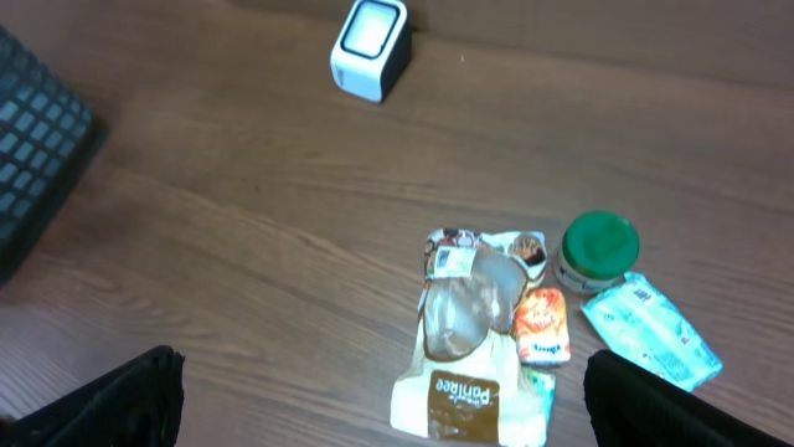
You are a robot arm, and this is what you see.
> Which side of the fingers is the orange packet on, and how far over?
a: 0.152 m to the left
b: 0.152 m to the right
b
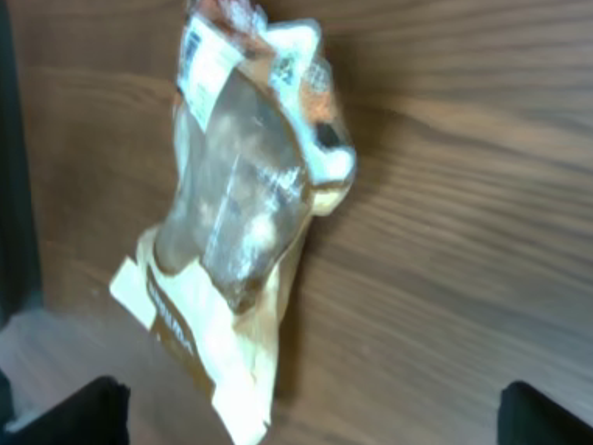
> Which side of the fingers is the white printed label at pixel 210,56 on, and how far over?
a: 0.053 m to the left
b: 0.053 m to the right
a
